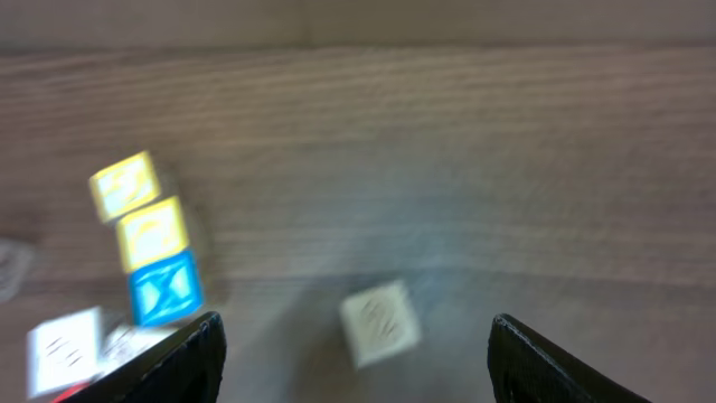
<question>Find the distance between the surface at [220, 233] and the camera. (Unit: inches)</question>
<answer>It's about 8.5 inches away.</answer>
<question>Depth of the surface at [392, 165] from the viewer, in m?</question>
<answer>Roughly 0.224 meters from the viewpoint.</answer>
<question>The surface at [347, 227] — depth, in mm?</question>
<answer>It's about 213 millimeters away.</answer>
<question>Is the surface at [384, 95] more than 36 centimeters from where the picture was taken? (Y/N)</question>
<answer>N</answer>
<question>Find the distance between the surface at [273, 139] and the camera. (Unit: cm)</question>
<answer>I'd estimate 23.3 centimeters.</answer>
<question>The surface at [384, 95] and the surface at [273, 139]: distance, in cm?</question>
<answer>The distance is about 7.8 centimeters.</answer>
